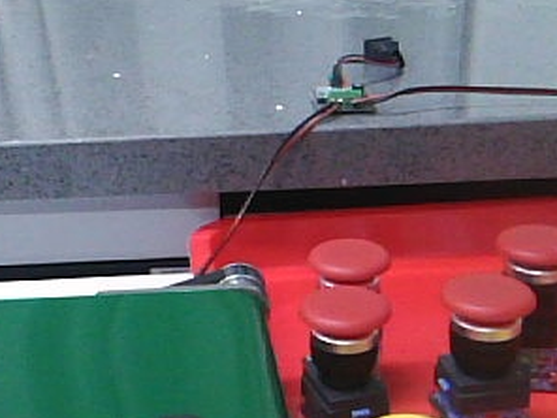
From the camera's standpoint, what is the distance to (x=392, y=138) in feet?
1.878

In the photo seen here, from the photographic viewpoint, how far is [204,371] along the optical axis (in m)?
0.363

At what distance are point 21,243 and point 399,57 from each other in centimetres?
30.6

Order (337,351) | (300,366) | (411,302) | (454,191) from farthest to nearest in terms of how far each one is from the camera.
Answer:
(454,191)
(411,302)
(300,366)
(337,351)

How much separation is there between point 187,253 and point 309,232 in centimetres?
8.1

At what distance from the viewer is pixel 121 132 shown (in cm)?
56.7

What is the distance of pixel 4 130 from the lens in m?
0.574

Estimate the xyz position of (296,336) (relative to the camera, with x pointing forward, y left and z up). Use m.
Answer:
(0.524, -0.010, -0.071)

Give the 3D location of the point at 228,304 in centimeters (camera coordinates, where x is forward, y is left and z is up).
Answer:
(41.4, 2.2, -4.3)

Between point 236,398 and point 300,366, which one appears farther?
point 300,366

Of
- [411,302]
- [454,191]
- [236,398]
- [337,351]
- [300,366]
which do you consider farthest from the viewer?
[454,191]

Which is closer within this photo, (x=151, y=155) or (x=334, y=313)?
(x=334, y=313)

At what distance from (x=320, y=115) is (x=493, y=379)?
0.711 ft

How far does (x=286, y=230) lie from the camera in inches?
23.48

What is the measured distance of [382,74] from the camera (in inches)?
26.70

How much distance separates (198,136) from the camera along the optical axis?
1.842 feet

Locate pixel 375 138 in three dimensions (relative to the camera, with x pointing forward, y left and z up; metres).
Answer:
(0.571, -0.057, 0.042)

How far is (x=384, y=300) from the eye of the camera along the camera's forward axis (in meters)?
0.405

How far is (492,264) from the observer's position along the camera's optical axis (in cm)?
60.5

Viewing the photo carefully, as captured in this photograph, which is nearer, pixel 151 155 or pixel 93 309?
pixel 93 309

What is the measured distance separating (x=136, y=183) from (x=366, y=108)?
151 mm

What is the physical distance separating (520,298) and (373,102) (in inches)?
8.39

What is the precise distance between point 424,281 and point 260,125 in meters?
0.139
